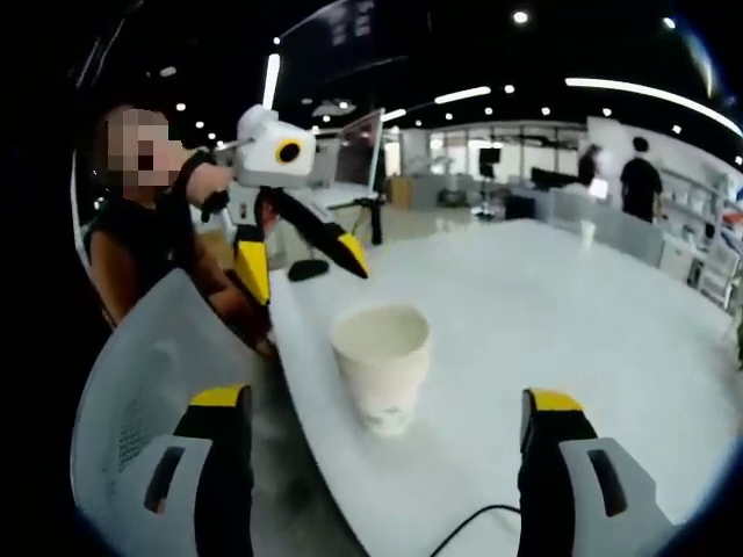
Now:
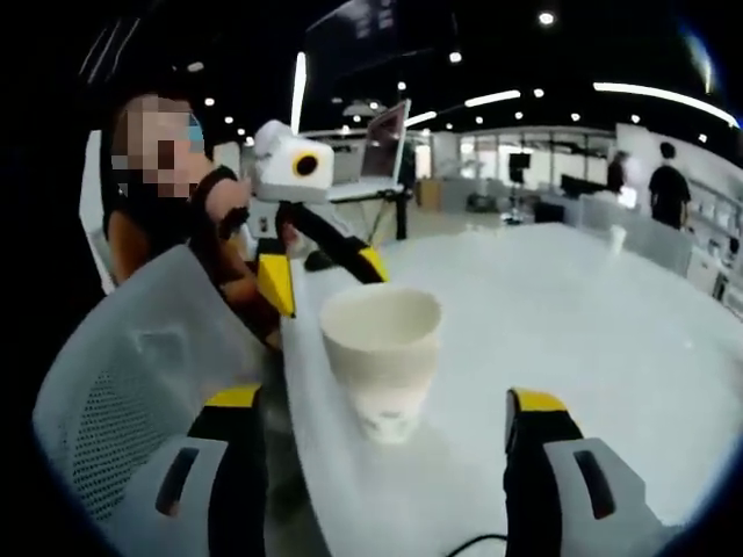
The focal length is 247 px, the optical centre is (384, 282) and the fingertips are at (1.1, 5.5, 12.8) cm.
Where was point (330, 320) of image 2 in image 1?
[335, 337]
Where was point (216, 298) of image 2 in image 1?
[206, 310]
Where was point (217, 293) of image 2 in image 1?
[206, 304]
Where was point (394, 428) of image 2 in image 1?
[395, 422]
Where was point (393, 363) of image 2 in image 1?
[392, 371]
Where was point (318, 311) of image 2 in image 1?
[319, 325]
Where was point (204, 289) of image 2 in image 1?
[199, 308]
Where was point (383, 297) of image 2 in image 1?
[375, 313]
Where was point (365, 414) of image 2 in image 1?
[368, 412]
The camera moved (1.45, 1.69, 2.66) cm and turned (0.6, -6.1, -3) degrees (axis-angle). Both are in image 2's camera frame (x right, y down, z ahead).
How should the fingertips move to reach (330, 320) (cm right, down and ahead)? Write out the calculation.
Same point in image 1: (335, 337)
Lens distortion: small
With the camera's turn undone = (335, 337) rotated by (-0.6, 6.1, 3) degrees = (359, 337)
Shift in x = 359 - 330 = 29 px
Pixels from centre = 359 - 384 = -25 px
Depth = (focal length × move right - pixels from centre × move ahead) / shift = (247 × 1.45 - (-25) × 2.66) / 29 = (358.15 - (-66.5)) / 29 = 424.65 / 29 = 14.6 cm
Right of the camera = (x - centre x) × depth / focal length = (330 - 384) × 14.6 / 247 = -3.2 cm
Down from the camera = (y - centre y) × depth / focal length = (320 - 282) × 14.6 / 247 = 2.2 cm
From the fingertips = (right, down, depth) - fingertips = (-3.2, 2.2, 14.6) - (1.1, 5.5, 12.8) = (-4.3, -3.3, 1.8) cm
Between the fingers? no
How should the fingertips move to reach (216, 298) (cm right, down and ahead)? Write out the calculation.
Same point in image 1: (206, 310)
Lens distortion: too large to triangulate
Depth by eye ≈ 25.0 cm
Right of the camera ≈ -20.5 cm
Down from the camera ≈ 2.0 cm
From the fingertips = (right, down, depth) - fingertips = (-20.5, 2.0, 25.0) - (1.1, 5.5, 12.8) = (-21.6, -3.5, 12.2) cm
Between the fingers? no
